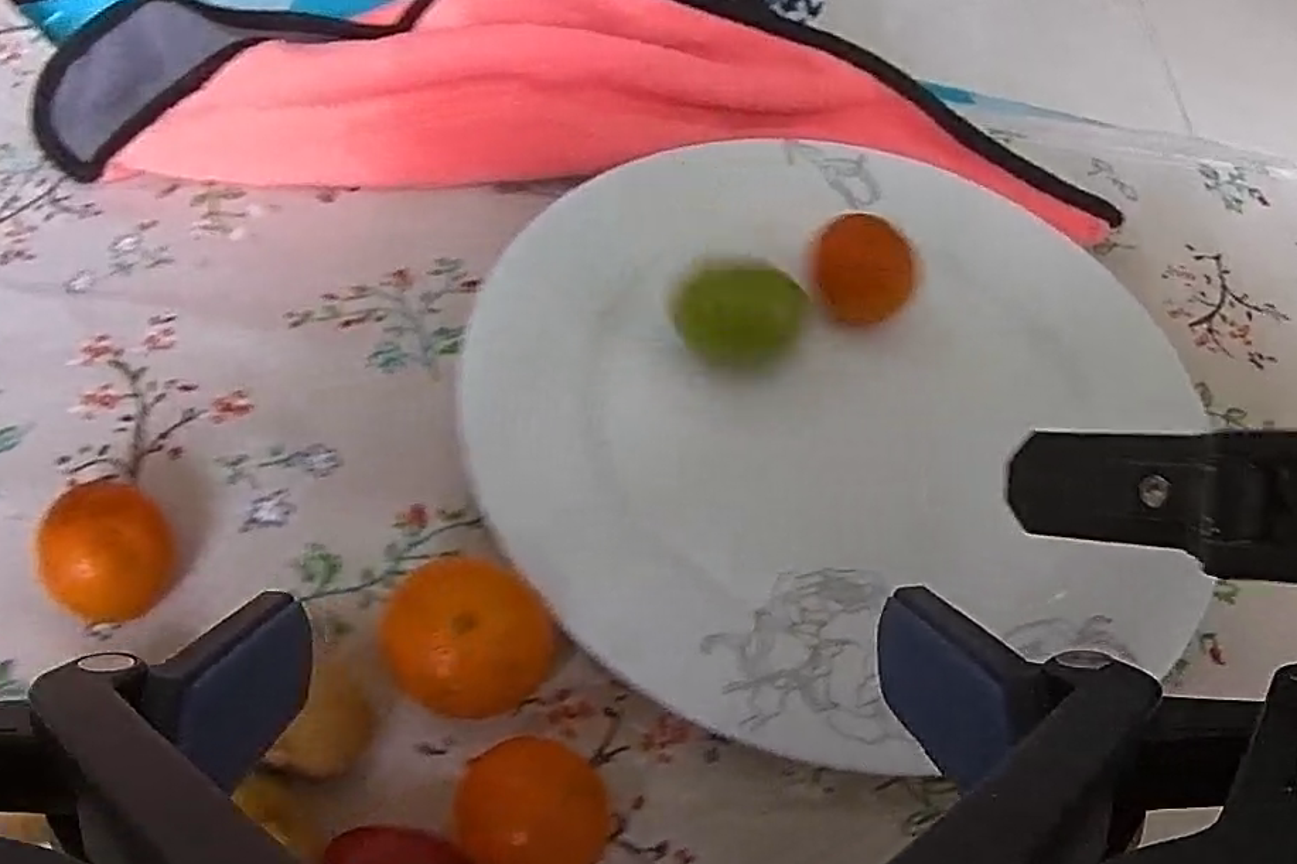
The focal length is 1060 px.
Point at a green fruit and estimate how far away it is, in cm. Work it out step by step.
Position in the image: (740, 316)
Edges: (672, 316), (804, 316)
Apparent span = 804 - 672 = 132 px
Real span ≈ 3.4 cm
Depth = focal length · real span / apparent span = 1060 · 3.4 / 132 = 27.3 cm
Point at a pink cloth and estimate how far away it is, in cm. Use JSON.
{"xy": [536, 67], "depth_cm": 32.4}
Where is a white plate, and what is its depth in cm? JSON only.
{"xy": [717, 533], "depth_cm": 24.2}
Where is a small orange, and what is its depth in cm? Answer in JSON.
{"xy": [528, 801], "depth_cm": 17.8}
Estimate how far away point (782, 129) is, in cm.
34.3
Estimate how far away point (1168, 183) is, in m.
0.371
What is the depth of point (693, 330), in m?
0.268
